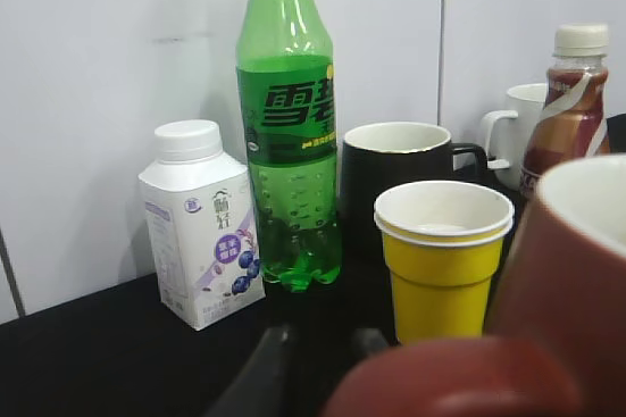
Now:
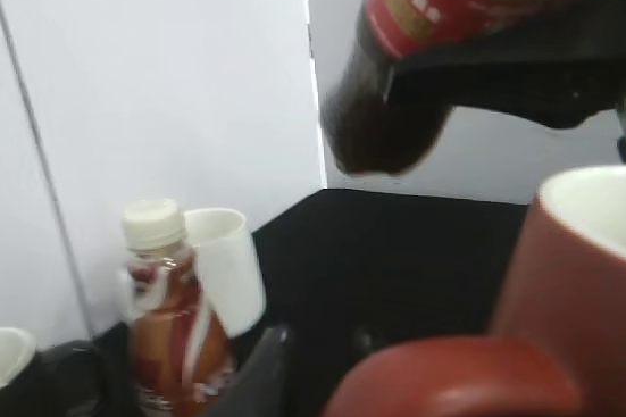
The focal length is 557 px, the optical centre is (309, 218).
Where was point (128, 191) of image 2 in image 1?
[489, 59]
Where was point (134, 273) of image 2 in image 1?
[556, 77]
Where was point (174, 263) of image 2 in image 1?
[596, 71]
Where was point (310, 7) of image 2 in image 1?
out of view
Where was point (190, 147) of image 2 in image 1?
[541, 33]
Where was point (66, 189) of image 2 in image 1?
[451, 43]
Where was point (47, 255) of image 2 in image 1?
[426, 94]
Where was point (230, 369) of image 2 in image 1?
hidden
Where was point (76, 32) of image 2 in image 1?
out of view
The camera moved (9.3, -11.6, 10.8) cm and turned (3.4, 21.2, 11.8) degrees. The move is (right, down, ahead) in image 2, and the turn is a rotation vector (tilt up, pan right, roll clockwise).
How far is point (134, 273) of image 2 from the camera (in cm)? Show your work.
Same point in image 1: (556, 77)
Lens distortion: small
With the camera's turn undone = (556, 77) rotated by (-3.4, -21.2, -11.8) degrees = (308, 98)
Disparity in y = 98 - 273 = -175 px
Pixels from centre = 98 - 218 = -120 px
Depth = (focal length * move down - pixels from centre * move ahead) / disparity = (557 * (-11.6) - (-120) * 10.8) / (-175) = (-6461.2 - (-1296)) / (-175) = -5165.2 / (-175) = 29.5 cm
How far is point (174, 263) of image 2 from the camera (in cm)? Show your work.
Same point in image 1: (596, 71)
Lens distortion: small
With the camera's turn undone = (596, 71) rotated by (-3.4, -21.2, -11.8) degrees = (339, 89)
Disparity in y = 89 - 263 = -174 px
Pixels from centre = 89 - 218 = -129 px
Depth = (focal length * move down - pixels from centre * move ahead) / disparity = (557 * (-11.6) - (-129) * 10.8) / (-174) = (-6461.2 - (-1393.2)) / (-174) = -5068 / (-174) = 29.1 cm
